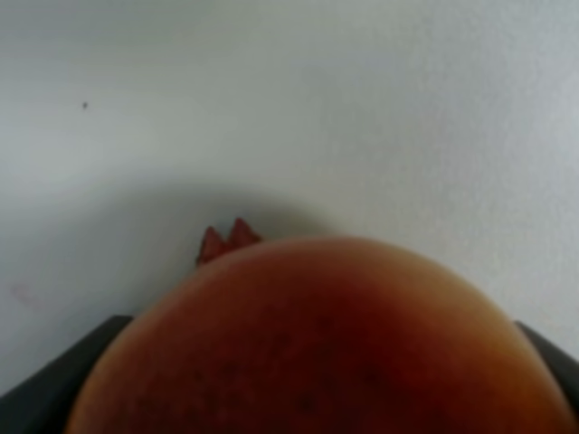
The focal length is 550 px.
**Question:** At what distance from the camera does pixel (491, 390) appear, in inches? No need to be exact.
**Answer:** The camera is separated from pixel (491, 390) by 3 inches.

**Question:** distance from camera to pixel (89, 410), in inches? No need to be exact.
**Answer:** Looking through the camera, pixel (89, 410) is about 4 inches away.

**Question:** How far does pixel (65, 409) lie from the point of view of this shot, in inches? No need to be exact.
**Answer:** Pixel (65, 409) has a depth from the camera of 3 inches.

